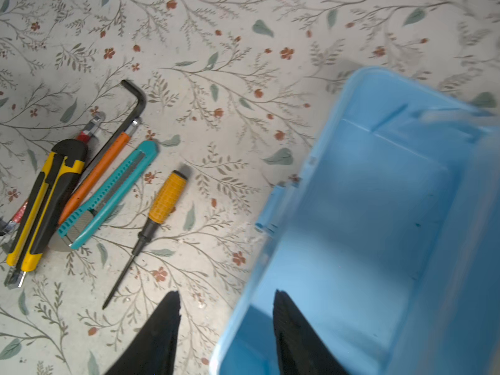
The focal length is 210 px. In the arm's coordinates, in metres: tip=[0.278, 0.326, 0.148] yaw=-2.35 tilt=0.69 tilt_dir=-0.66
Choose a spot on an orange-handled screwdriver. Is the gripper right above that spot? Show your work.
Orange-handled screwdriver: pixel (167, 198)
Spot straight below the gripper: (238, 262)
Gap right in the image ≈ -0.074 m
Gap up in the image ≈ 0.063 m
Image right, in the arm's axes = (cos(yaw), sin(yaw)) = (cos(-2.35), sin(-2.35)) = (-0.703, -0.711)
Image up, in the arm's axes = (-sin(yaw), cos(yaw)) = (0.711, -0.703)
Move = gap right · image right + gap up · image up = -0.074 · (-0.703, -0.711) + 0.063 · (0.711, -0.703) = (0.097, 0.008) m
New position = tip + move = (0.278, 0.326) + (0.097, 0.008) = (0.375, 0.334) m
Distance to move = √(0.097² + 0.008²) = 0.097 m
Lined up (within 0.02 m)? 0.097 ≥ 0.02, so no
